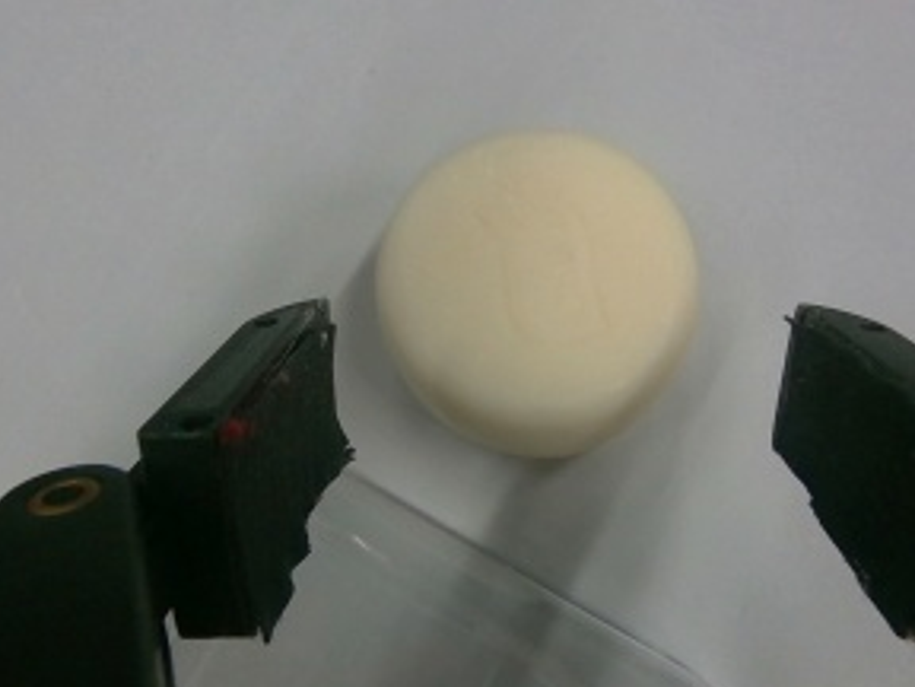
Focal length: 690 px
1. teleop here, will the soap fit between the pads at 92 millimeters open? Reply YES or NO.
YES
